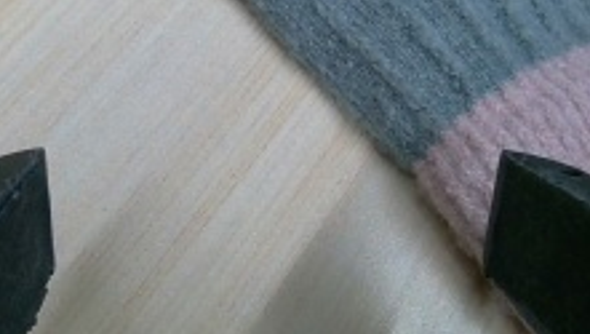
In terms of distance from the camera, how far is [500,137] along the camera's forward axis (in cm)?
12.8

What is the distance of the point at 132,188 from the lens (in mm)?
122

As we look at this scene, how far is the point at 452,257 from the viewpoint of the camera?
0.134 m

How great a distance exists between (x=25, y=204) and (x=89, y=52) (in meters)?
0.062

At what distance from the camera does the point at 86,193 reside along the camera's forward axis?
4.69 inches

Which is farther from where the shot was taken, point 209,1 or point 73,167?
point 209,1

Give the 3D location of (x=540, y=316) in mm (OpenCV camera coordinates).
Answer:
(34, 21, 87)

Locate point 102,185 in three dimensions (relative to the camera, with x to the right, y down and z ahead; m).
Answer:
(-0.041, 0.004, 0.120)

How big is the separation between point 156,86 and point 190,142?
0.053 feet

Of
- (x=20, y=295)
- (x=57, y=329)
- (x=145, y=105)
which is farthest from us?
(x=145, y=105)

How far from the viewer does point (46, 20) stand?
5.14 inches

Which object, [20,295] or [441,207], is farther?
[441,207]

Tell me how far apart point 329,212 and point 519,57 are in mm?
56

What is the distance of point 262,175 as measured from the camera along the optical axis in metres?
0.130

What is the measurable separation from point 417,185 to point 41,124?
0.283 ft

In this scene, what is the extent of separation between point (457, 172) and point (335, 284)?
0.035 m

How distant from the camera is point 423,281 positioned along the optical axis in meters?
0.130

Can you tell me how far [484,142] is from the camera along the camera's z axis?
0.128 metres

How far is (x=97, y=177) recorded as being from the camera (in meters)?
0.121

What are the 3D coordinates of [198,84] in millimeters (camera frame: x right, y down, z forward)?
(-23, -20, 134)

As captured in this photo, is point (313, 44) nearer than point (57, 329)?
No

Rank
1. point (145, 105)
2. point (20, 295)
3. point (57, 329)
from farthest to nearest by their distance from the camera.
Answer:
point (145, 105), point (57, 329), point (20, 295)
